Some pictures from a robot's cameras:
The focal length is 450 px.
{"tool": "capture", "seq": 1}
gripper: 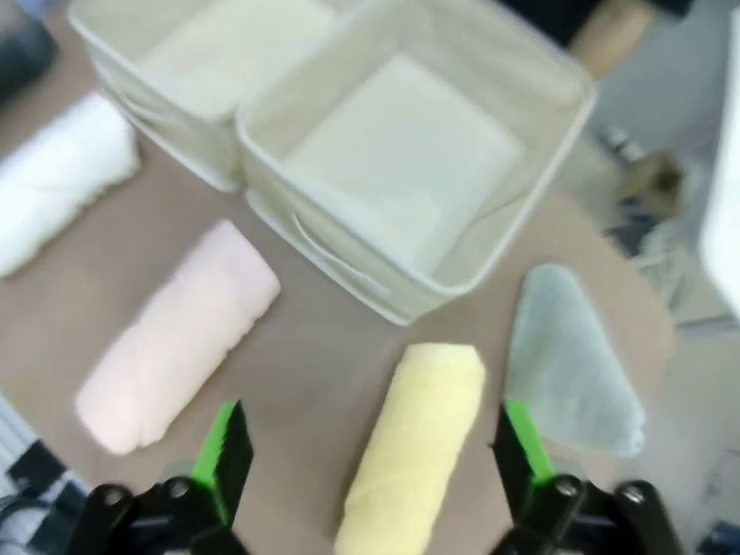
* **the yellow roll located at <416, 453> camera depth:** 36.4 centimeters
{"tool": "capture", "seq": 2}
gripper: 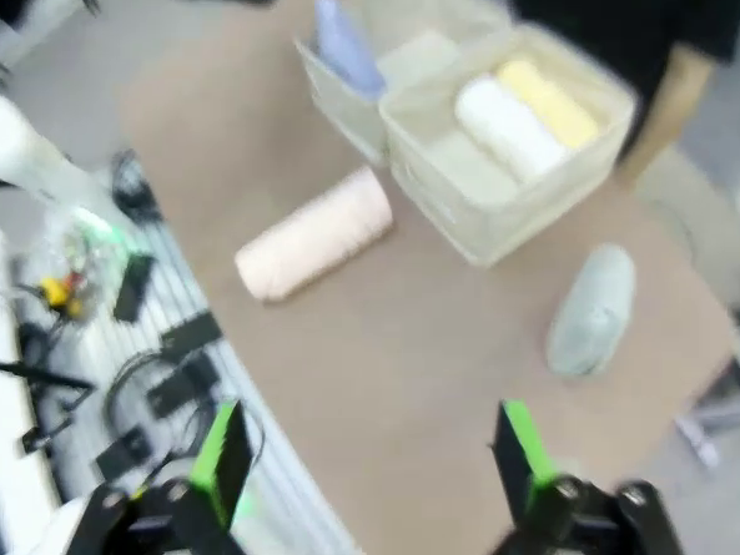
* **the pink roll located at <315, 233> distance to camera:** 56.6 centimeters
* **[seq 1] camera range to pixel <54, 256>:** 39.4 centimeters
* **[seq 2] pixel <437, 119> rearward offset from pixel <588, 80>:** 9.5 centimeters
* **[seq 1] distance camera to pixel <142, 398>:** 32.6 centimeters
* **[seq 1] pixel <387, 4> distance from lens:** 37.9 centimeters
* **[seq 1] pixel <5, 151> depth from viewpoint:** 39.7 centimeters
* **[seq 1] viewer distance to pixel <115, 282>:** 40.4 centimeters
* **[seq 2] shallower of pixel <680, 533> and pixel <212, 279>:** pixel <212, 279>
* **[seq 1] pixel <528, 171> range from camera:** 41.9 centimeters
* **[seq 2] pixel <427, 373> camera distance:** 55.1 centimeters
